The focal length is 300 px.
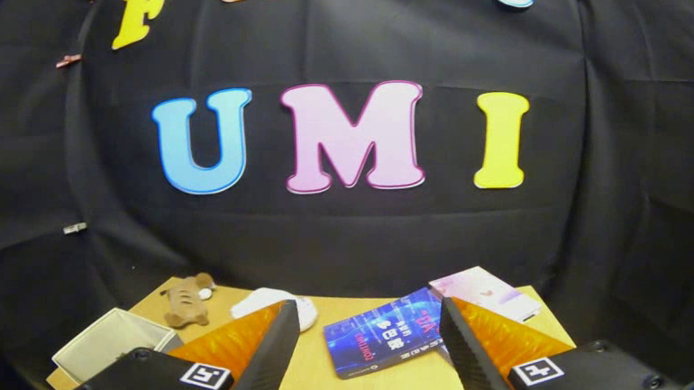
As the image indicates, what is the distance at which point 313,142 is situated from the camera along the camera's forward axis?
0.74 meters

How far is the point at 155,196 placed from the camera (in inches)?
32.29

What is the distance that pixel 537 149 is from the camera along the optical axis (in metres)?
0.73

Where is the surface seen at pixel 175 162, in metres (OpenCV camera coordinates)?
(-0.518, -0.105, 0.777)

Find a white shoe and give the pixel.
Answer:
(303, 308)

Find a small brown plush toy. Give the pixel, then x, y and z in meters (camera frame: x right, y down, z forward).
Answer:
(186, 300), at (-0.424, 0.316, 0.645)

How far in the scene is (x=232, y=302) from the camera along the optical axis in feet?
2.43

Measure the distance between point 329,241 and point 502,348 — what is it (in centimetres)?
73.4

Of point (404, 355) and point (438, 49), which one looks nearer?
point (404, 355)

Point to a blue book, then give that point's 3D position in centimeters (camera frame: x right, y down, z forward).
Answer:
(382, 346), at (6.0, 32.4, 48.1)

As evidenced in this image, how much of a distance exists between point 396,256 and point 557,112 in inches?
27.77

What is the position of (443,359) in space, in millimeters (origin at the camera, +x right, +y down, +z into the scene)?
(183, 381, 480)

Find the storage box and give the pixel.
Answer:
(105, 354)

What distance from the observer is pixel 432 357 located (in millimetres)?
495

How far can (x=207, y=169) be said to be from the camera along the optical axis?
0.78 metres

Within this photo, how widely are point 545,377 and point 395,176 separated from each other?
71.6 cm

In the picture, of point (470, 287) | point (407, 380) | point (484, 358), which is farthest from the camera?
point (470, 287)

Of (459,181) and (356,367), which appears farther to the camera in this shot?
(459,181)

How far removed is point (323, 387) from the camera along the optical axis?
43.7cm

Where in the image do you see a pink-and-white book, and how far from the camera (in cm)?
(486, 290), 57.0 cm

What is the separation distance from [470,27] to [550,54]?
11.29 inches

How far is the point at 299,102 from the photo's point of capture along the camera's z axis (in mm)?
721
